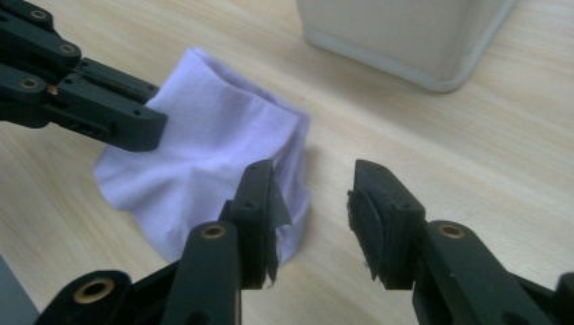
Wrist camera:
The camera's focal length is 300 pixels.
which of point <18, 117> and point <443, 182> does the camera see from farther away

point <443, 182>

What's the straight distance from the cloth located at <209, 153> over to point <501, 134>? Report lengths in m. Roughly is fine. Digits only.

0.15

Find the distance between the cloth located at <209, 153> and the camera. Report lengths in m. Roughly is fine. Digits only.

0.14

